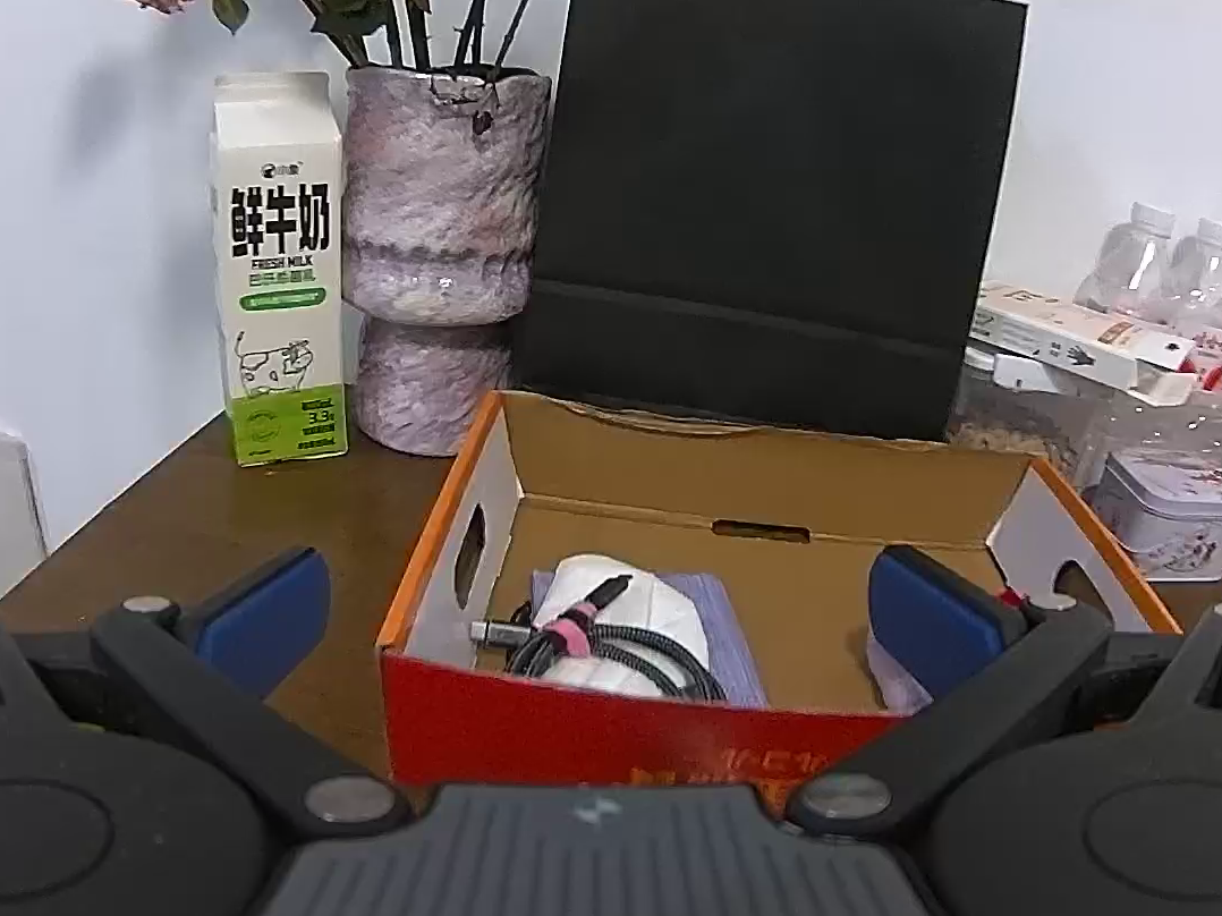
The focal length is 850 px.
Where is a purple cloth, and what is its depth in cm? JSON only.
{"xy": [723, 609], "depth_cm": 40.6}
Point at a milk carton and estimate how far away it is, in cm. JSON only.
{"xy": [281, 268], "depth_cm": 46.2}
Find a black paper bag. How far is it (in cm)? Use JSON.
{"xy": [775, 201], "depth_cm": 45.5}
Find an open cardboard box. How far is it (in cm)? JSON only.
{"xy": [604, 735], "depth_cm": 26.2}
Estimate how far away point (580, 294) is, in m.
0.486
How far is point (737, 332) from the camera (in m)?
0.478
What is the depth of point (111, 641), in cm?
8.1
